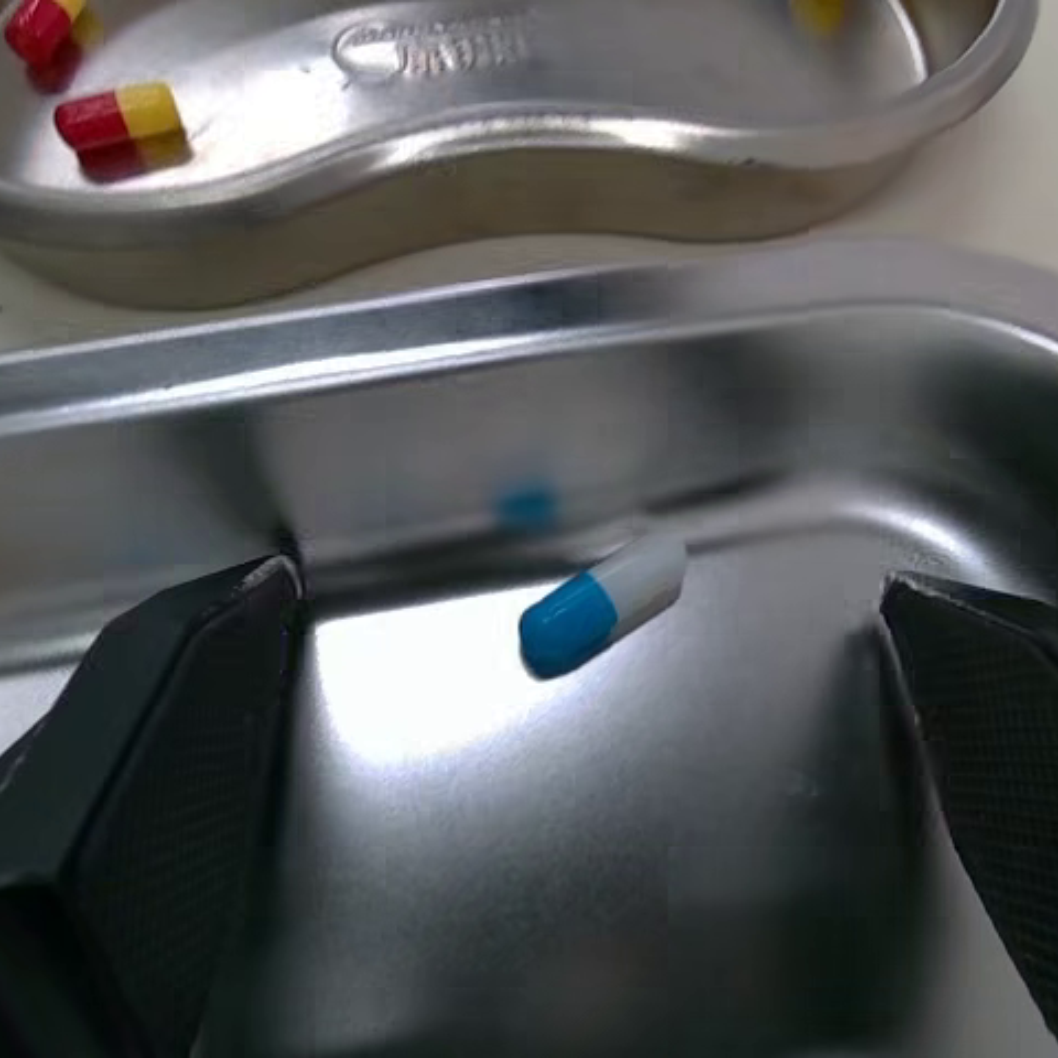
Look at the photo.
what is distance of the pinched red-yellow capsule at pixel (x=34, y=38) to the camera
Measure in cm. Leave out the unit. 13.7
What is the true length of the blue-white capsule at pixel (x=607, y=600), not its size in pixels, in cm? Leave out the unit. 2.3
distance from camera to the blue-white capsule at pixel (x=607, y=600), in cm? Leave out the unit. 10.1
